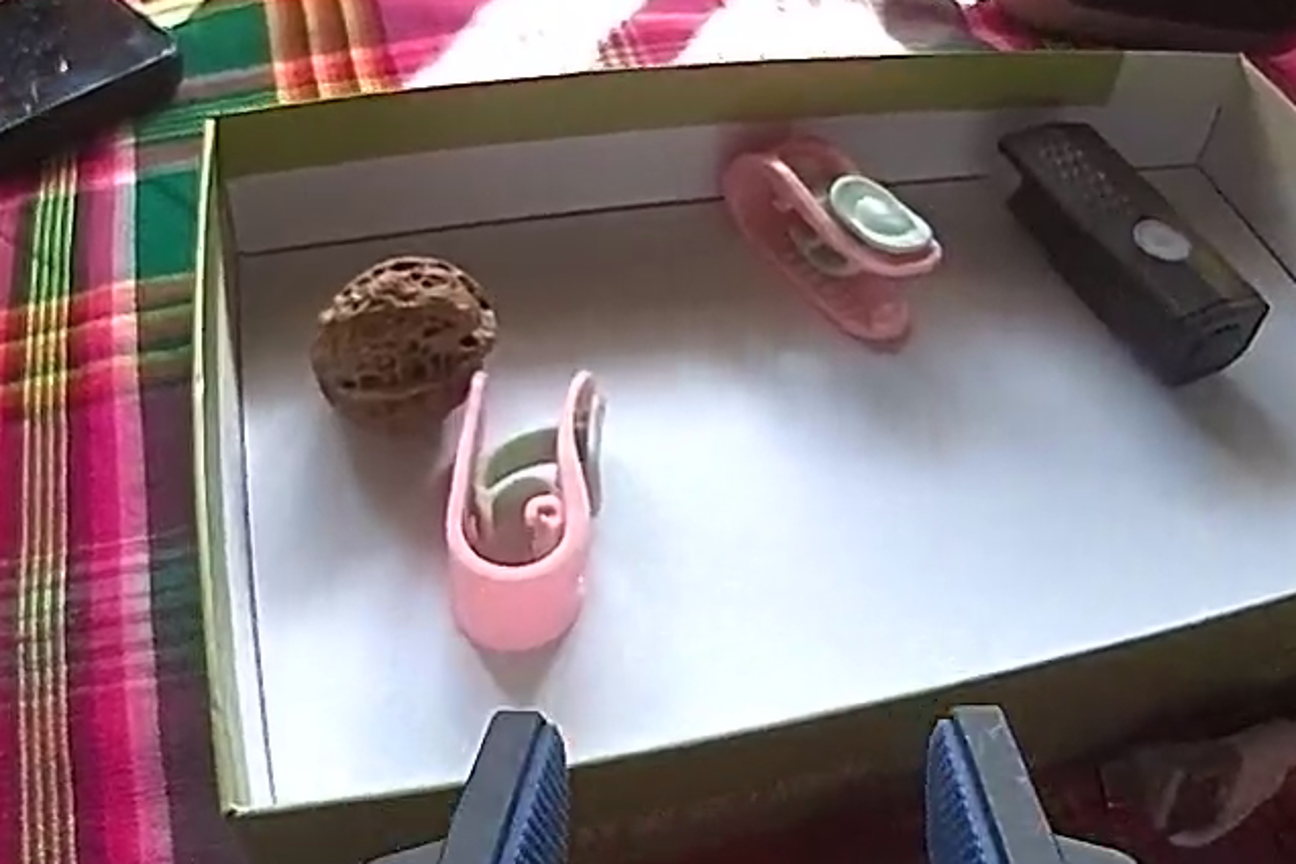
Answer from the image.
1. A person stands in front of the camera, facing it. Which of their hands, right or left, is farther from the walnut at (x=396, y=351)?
left
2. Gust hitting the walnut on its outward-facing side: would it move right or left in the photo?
right
